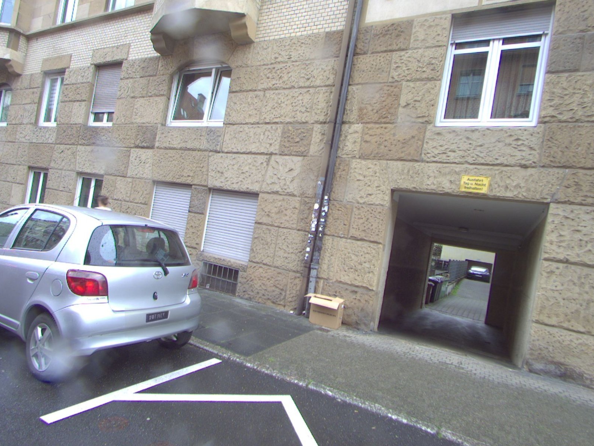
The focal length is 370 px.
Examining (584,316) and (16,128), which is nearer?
(584,316)

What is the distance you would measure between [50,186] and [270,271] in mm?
8602

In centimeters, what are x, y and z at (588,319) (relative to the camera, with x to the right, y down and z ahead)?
(378, 121, 493)

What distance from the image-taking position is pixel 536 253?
6390 millimetres

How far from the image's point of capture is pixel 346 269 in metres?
6.48

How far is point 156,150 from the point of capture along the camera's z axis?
361 inches

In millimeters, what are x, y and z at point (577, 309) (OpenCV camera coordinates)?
(3693, 1095, 5005)

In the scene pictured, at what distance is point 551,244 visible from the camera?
5210 millimetres

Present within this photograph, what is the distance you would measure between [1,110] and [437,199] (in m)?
16.2

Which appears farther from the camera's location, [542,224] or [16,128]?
[16,128]

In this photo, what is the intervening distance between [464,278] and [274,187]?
96.0 ft

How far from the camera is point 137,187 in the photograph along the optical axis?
367 inches

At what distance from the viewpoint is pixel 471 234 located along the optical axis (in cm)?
1210

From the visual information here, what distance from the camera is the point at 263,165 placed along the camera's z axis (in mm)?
7536

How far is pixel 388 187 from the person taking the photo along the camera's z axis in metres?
6.30

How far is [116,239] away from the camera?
13.7ft

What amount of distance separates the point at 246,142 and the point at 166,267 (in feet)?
15.5

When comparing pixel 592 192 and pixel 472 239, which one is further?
pixel 472 239

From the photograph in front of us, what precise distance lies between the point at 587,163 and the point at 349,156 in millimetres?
3356

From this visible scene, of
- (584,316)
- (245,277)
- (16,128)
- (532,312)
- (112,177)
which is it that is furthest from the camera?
(16,128)

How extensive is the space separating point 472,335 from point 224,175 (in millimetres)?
7823

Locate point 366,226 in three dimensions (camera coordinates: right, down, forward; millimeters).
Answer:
(1195, 68, 6404)

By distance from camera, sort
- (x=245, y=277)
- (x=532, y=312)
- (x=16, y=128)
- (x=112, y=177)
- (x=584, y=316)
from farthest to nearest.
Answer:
(x=16, y=128) > (x=112, y=177) > (x=245, y=277) > (x=532, y=312) > (x=584, y=316)
